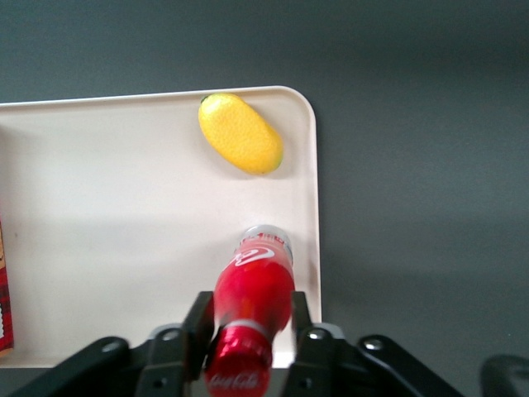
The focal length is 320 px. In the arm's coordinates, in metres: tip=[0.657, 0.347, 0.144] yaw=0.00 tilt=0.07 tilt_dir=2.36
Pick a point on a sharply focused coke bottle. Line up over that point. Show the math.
Sharply focused coke bottle: pixel (254, 289)
Where the gripper would land: (248, 308)
Error right in the image ≈ 0.003 m
Error up in the image ≈ 0.007 m
Image right, in the arm's axes = (cos(yaw), sin(yaw)) = (cos(0.00), sin(0.00)) = (1.000, 0.000)
Image up, in the arm's axes = (-sin(yaw), cos(yaw)) = (0.000, 1.000)
Move = error right * image right + error up * image up = 0.003 * (1.000, 0.000) + 0.007 * (0.000, 1.000) = (0.003, 0.007) m
Target = tip + move = (0.657, 0.347) + (0.003, 0.007) = (0.660, 0.354) m
Length of the move = sqrt(0.003^2 + 0.007^2) = 0.008 m
Lined up already (within 0.02 m)? 0.008 < 0.02, so yes
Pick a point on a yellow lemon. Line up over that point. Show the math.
Yellow lemon: pixel (240, 134)
Where the gripper would land: (248, 308)
Error right in the image ≈ -0.017 m
Error up in the image ≈ 0.097 m
Image right, in the arm's axes = (cos(yaw), sin(yaw)) = (cos(0.00), sin(0.00)) = (1.000, 0.000)
Image up, in the arm's axes = (-sin(yaw), cos(yaw)) = (0.000, 1.000)
Move = error right * image right + error up * image up = -0.017 * (1.000, 0.000) + 0.097 * (0.000, 1.000) = (-0.017, 0.097) m
Target = tip + move = (0.657, 0.347) + (-0.017, 0.097) = (0.640, 0.444) m
Length of the move = sqrt((-0.017)^2 + 0.097^2) = 0.098 m
Lined up already (within 0.02 m)? 0.098 >= 0.02, so no
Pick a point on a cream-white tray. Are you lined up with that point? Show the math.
Cream-white tray: pixel (126, 214)
Where the gripper would land: (248, 308)
Error right in the image ≈ -0.141 m
Error up in the image ≈ 0.028 m
Image right, in the arm's axes = (cos(yaw), sin(yaw)) = (cos(0.00), sin(0.00)) = (1.000, 0.000)
Image up, in the arm's axes = (-sin(yaw), cos(yaw)) = (0.000, 1.000)
Move = error right * image right + error up * image up = -0.141 * (1.000, 0.000) + 0.028 * (0.000, 1.000) = (-0.141, 0.028) m
Target = tip + move = (0.657, 0.347) + (-0.141, 0.028) = (0.516, 0.375) m
Length of the move = sqrt((-0.141)^2 + 0.028^2) = 0.144 m
Lined up (within 0.02 m)? 0.144 >= 0.02, so no
